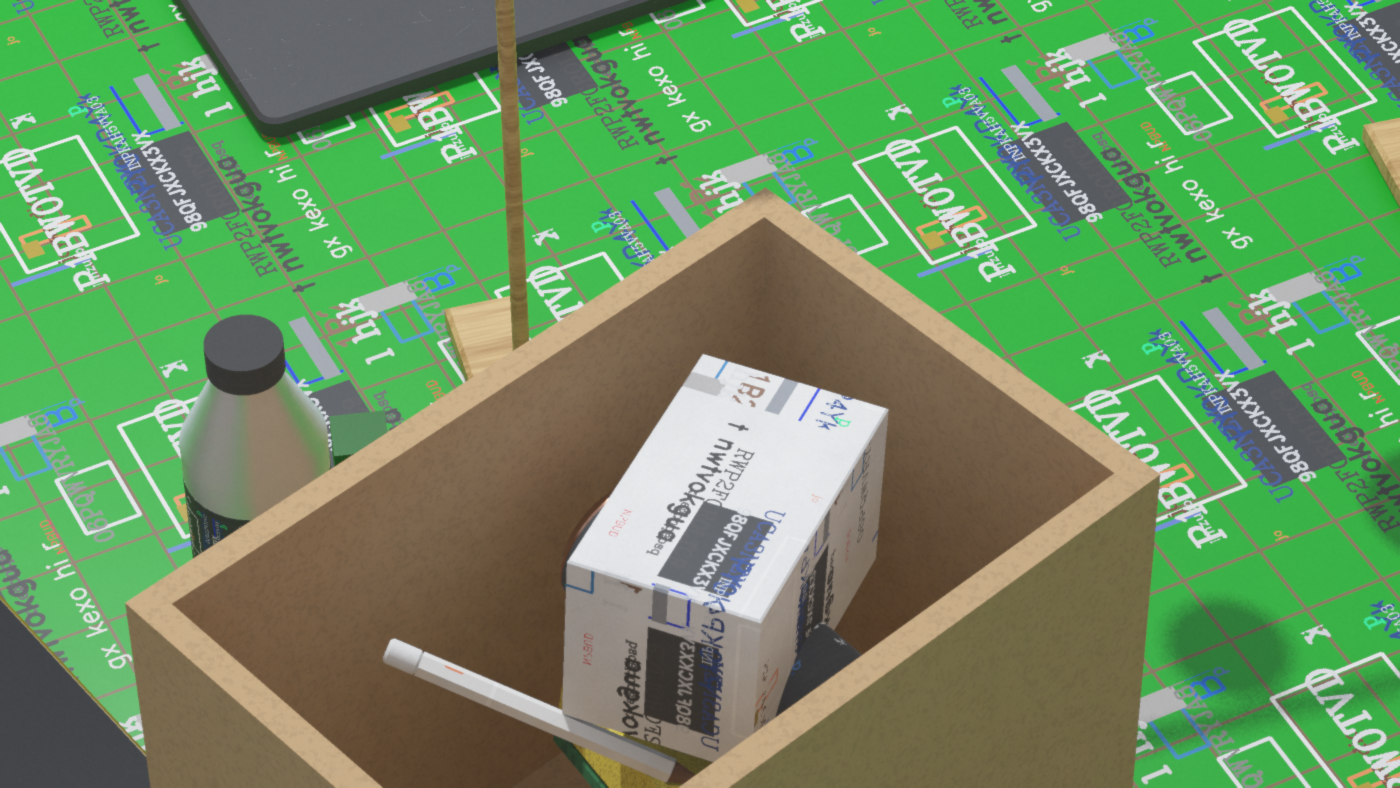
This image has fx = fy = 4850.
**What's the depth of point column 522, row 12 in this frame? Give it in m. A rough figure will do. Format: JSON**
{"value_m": 2.2}

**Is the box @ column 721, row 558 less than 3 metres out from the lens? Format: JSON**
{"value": true}

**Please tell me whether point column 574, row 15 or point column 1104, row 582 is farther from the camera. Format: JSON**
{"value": "point column 574, row 15"}

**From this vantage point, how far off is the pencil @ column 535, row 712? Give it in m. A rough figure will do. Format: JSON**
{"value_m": 1.7}

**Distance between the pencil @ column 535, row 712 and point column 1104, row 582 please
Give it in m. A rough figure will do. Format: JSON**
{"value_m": 0.2}

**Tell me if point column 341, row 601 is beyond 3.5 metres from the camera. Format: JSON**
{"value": false}

